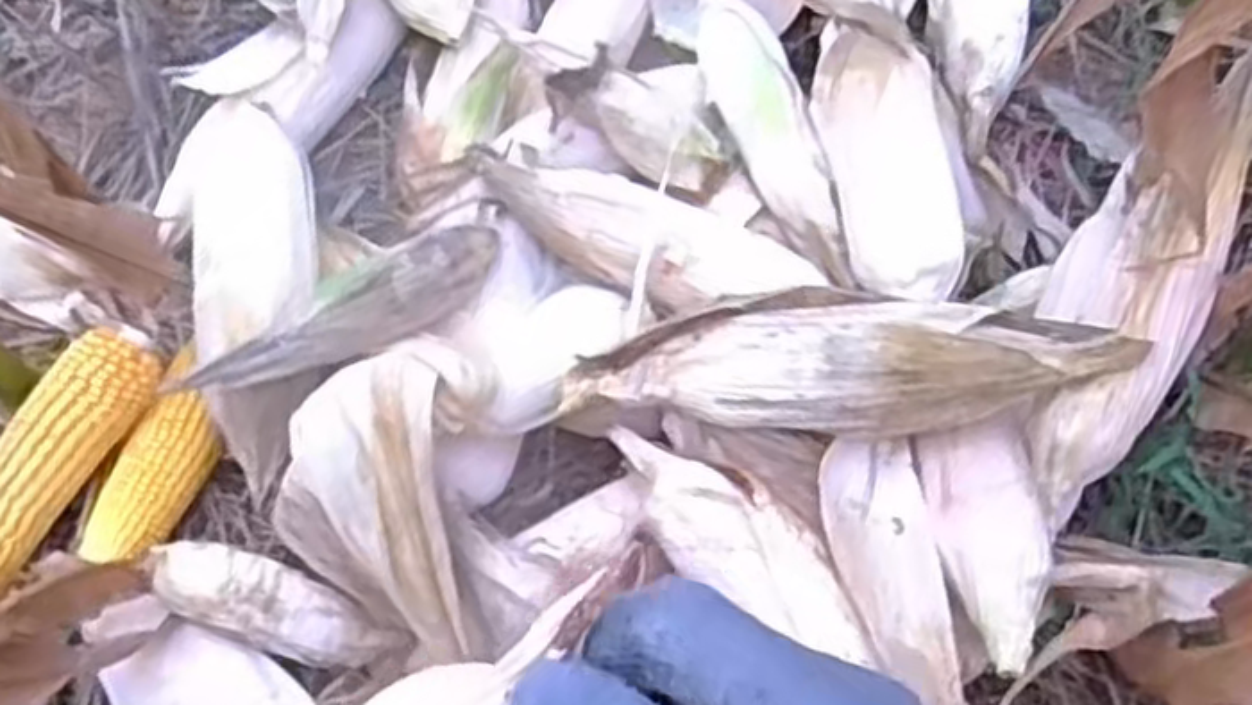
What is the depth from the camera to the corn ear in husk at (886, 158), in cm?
83.2
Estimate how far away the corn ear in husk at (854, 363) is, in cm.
72.0
